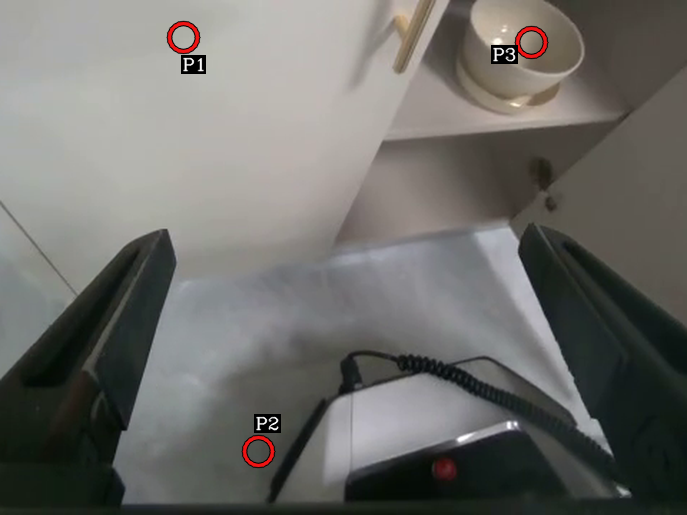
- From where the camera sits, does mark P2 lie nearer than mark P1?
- No.
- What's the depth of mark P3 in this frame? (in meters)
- ~0.66m.
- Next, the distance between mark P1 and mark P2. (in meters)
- ~0.63m.
